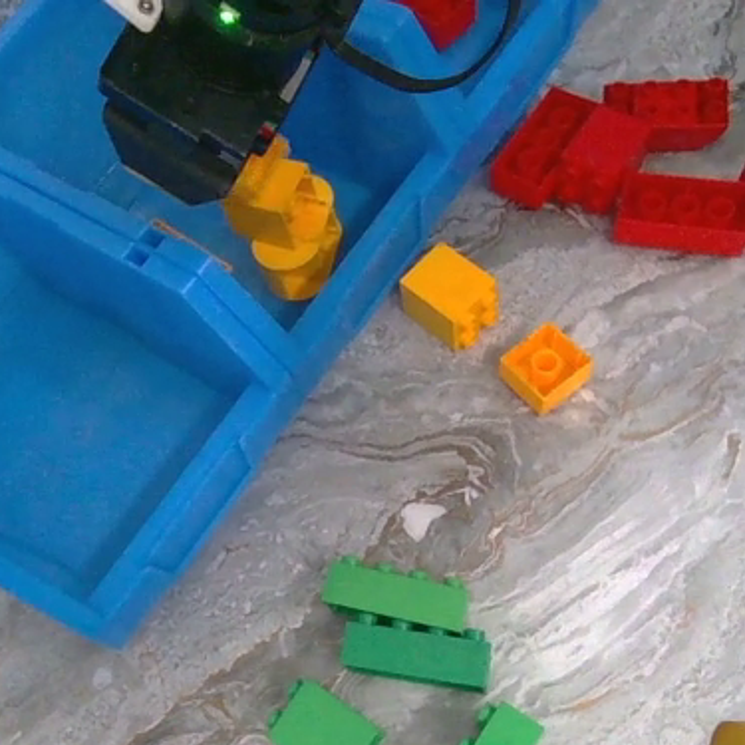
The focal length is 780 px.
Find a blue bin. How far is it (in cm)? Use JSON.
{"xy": [42, 348], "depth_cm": 47.3}
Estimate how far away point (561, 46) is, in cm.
44.0
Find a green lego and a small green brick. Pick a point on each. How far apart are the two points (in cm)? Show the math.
Green lego: at (320, 734), depth: about 33.2 cm
Small green brick: at (436, 656), depth: about 33.4 cm
Difference across the image: about 5.9 cm
Depth difference = 33.4 - 33.2 = 0.2 cm
Distance = sqrt(difference across the image^2 + depth difference^2) = sqrt(5.9^2 + 0.2^2) = 5.9 cm
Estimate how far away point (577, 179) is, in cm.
41.2
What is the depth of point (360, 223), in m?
0.46
